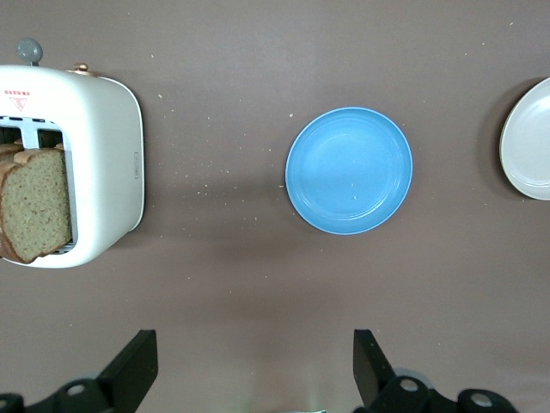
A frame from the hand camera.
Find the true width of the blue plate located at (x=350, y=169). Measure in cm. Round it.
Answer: around 20 cm
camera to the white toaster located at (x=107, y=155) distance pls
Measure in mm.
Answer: around 385 mm
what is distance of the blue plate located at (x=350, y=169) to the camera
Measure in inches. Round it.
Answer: around 21 in
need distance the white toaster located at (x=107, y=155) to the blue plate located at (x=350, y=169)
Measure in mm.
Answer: around 344 mm
